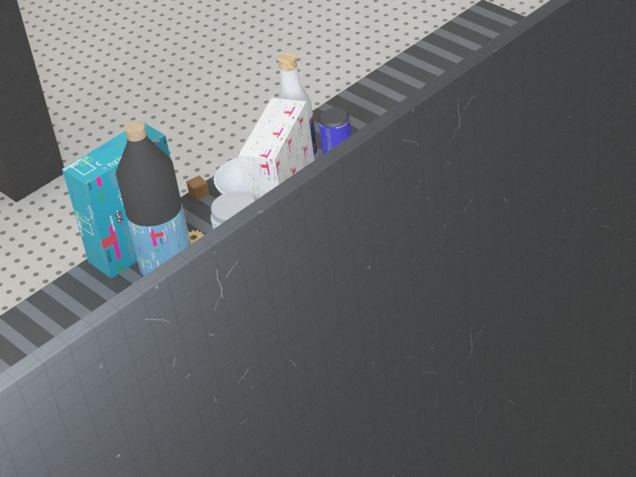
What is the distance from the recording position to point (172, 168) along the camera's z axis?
2.146 meters

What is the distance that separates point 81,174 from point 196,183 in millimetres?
283

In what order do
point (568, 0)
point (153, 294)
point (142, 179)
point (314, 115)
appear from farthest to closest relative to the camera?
1. point (314, 115)
2. point (142, 179)
3. point (568, 0)
4. point (153, 294)

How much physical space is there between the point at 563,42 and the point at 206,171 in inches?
88.49

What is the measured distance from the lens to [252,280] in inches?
59.39

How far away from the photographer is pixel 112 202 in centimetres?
225.6

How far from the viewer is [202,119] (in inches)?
161.51

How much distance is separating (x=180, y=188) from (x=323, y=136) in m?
1.531

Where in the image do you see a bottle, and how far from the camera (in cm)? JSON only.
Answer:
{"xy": [150, 199], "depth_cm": 213.8}

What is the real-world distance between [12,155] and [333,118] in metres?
1.671

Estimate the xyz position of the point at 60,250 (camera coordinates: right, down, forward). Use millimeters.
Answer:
(-673, 32, 3716)

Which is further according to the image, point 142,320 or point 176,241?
point 176,241

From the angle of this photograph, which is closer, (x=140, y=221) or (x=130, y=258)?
(x=140, y=221)

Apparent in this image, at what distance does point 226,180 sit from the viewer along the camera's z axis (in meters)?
2.470

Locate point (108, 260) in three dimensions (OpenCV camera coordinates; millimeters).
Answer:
(-340, 35, 2304)

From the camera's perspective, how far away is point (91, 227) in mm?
2276

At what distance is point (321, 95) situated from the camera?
13.546 feet

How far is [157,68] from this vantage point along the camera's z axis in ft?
14.223
